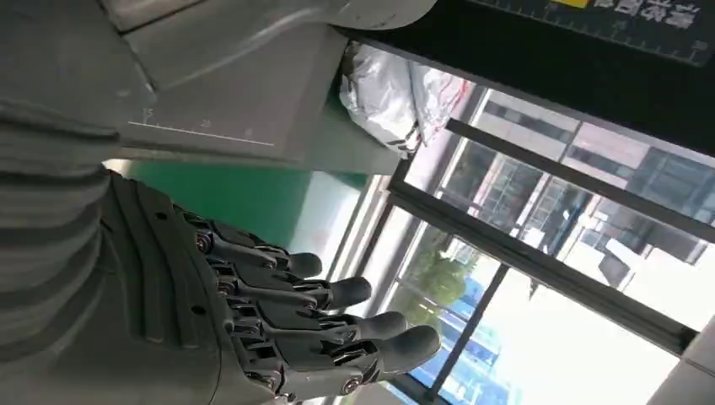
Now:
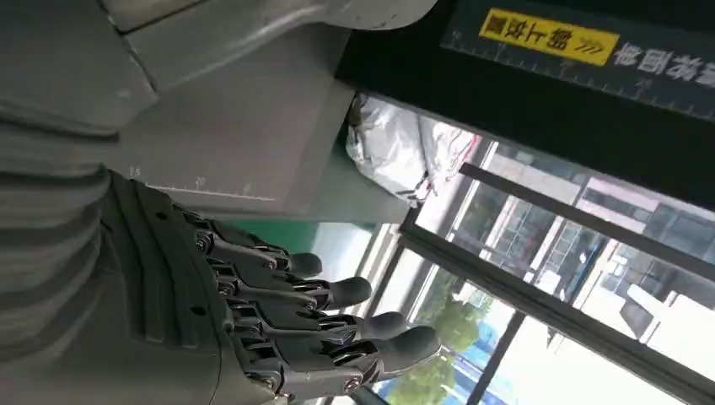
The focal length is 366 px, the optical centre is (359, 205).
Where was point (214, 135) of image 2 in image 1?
[216, 78]
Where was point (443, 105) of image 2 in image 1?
[433, 50]
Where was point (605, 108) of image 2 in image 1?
[583, 49]
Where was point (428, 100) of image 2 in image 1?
[419, 45]
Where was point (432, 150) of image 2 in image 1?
[422, 99]
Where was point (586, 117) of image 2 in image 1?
[565, 59]
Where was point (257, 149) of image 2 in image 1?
[256, 94]
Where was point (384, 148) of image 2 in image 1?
[377, 97]
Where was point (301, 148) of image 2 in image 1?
[297, 95]
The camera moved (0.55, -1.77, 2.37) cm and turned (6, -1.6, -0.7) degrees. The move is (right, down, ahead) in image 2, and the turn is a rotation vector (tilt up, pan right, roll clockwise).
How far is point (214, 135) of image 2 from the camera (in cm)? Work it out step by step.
In image 1: (216, 78)
Lens distortion: small
Without the rotation = (216, 78) rotated by (-6, 1.6, 0.7) degrees = (233, 119)
Disparity in x = 233 - 214 = 19 px
Pixels from centre = 233 - 359 = -126 px
Depth = (focal length * move right - pixels from centre * move ahead) / disparity = (366 * 0.55 - (-126) * 2.37) / 19 = (201.3 - (-298.62)) / 19 = 499.92 / 19 = 26.3 cm
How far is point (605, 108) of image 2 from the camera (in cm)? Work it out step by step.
In image 1: (583, 49)
Lens distortion: small
Without the rotation = (583, 49) rotated by (-6, 1.6, 0.7) degrees = (590, 93)
Disparity in x = 590 - 605 = -15 px
Pixels from centre = 590 - 359 = 231 px
Depth = (focal length * move right - pixels from centre * move ahead) / disparity = (366 * 0.55 - 231 * 2.37) / (-15) = (201.3 - 547.47) / (-15) = -346.17 / (-15) = 23.1 cm
